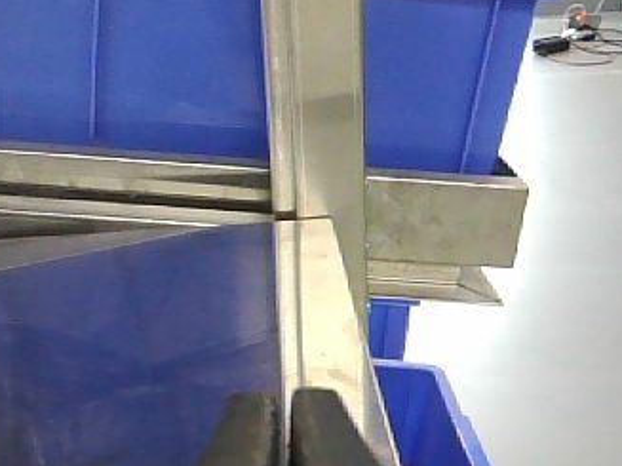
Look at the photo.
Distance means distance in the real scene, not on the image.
The point at (567, 282) to the point at (468, 116), how far?

Roughly 1.849m in a straight line.

The point at (619, 291) to the point at (485, 385), how far?

Roughly 0.592m in a straight line.

The point at (253, 122) to the point at (257, 360), how far?

Roughly 0.287m in a straight line.

The point at (253, 122): less than 0.4m from camera? (Y/N)

N

How far does the camera sit from the point at (619, 291)?

That's 2.444m.

what depth is the point at (468, 116) at

Roughly 0.745m.

What depth would a depth sensor at the camera report for the point at (485, 385)?

2.056m from the camera.

Give the depth of the point at (567, 282) relative to the camera.

I'd estimate 2.496m.

